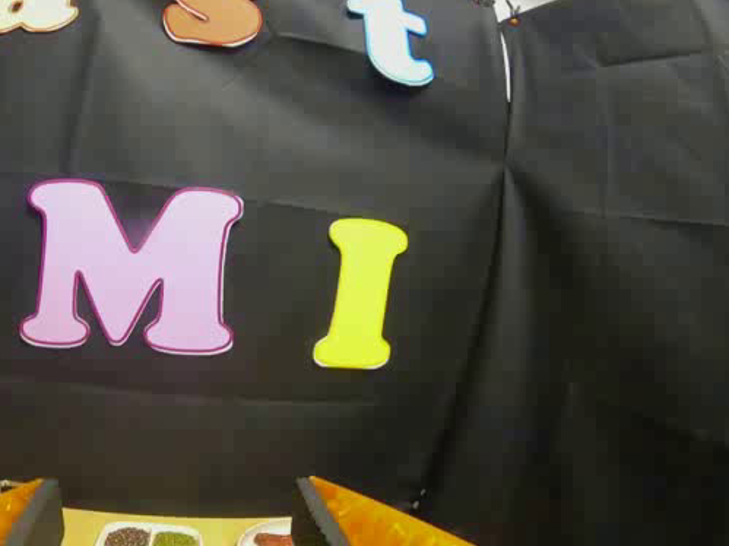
Input: Please tell me the depth of the spot at pixel (100, 457) as seen from the camera.
[a] 98.8 centimeters
[b] 67.2 centimeters
Output: [b] 67.2 centimeters
Input: Compute the norm of the vector from the spot at pixel (100, 457) to the spot at pixel (44, 323).
[a] 13.6 centimeters
[b] 29.1 centimeters
[c] 62.3 centimeters
[d] 133.4 centimeters
Output: [b] 29.1 centimeters
Input: please estimate depth for the spot at pixel (266, 403)
[a] 17.4 centimeters
[b] 37.4 centimeters
[c] 80.4 centimeters
[d] 8.1 centimeters
Output: [c] 80.4 centimeters
Input: What distance is the spot at pixel (165, 356) from the camera at?
[a] 72.8 centimeters
[b] 45.7 centimeters
Output: [a] 72.8 centimeters
